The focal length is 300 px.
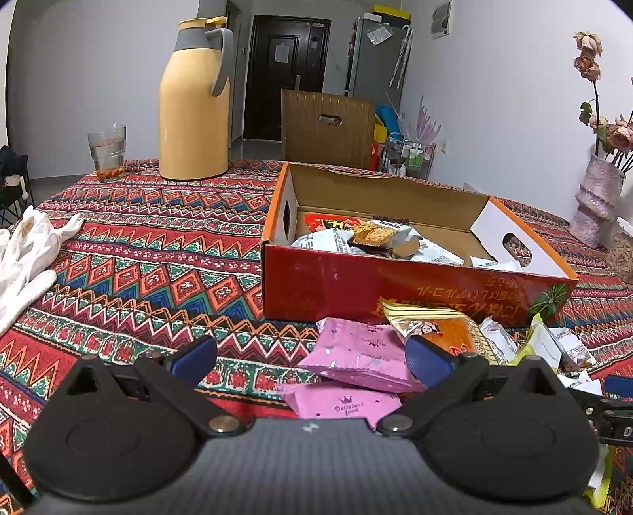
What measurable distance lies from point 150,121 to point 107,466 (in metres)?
2.988

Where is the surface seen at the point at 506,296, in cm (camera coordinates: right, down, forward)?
(17.5, 2.8, 22.3)

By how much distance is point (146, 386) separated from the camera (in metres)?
0.077

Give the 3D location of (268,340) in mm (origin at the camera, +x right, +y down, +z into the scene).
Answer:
(-33, 57, 219)

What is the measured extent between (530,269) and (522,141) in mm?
1078

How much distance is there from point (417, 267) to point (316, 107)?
103.4 centimetres

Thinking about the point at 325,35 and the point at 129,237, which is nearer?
the point at 129,237

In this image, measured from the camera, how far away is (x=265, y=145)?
403.9 cm

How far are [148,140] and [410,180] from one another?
2.796 meters

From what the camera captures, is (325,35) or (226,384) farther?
(325,35)

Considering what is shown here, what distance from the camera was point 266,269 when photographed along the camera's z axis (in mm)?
207

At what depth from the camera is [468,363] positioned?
0.289ft

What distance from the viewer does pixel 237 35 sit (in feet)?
10.028

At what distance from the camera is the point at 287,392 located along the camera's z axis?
0.168 meters

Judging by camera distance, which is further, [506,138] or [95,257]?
[506,138]

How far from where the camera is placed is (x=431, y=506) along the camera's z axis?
0.034m

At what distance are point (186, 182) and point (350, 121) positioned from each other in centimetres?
82.9

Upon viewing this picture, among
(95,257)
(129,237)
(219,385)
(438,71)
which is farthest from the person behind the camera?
(438,71)

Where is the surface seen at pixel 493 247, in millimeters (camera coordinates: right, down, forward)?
(266, -26, 376)

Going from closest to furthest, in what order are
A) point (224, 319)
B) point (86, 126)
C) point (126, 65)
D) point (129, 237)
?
point (224, 319), point (129, 237), point (126, 65), point (86, 126)

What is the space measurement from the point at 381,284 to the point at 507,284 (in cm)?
11.8

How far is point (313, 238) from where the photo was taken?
0.809 feet

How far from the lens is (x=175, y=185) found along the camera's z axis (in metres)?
0.474
